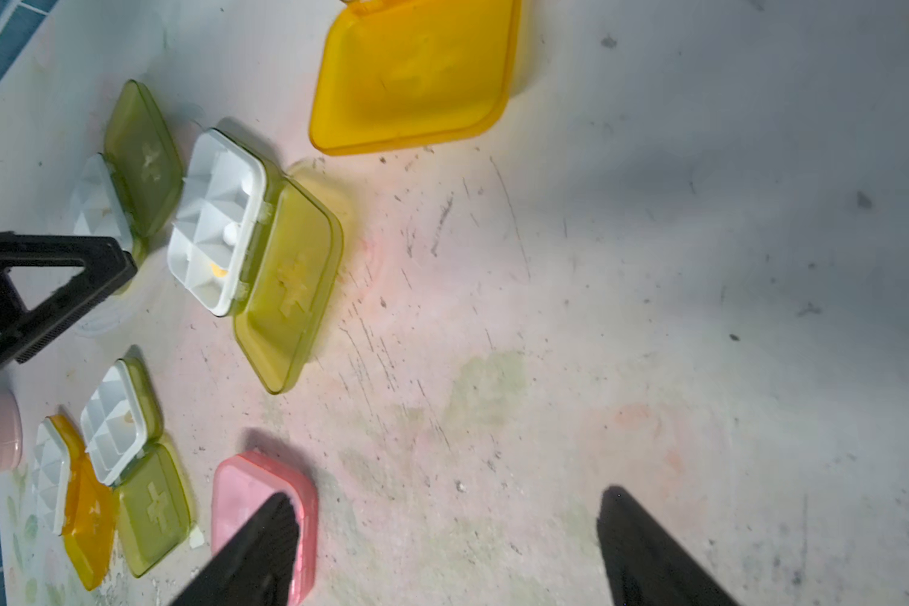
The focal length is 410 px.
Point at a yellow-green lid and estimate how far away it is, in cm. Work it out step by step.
Pixel: (143, 159)
Endpoints: (119, 96), (165, 221)
Size in the image = sqrt((165 - 119)^2 + (221 - 96)^2) = 133 px
True size: about 10.4 cm
Distance = focal length * true size / size in the image = 410 * 10.4 / 133 = 32.1 cm
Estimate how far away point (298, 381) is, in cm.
23.8
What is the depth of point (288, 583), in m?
0.09
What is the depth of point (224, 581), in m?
0.07
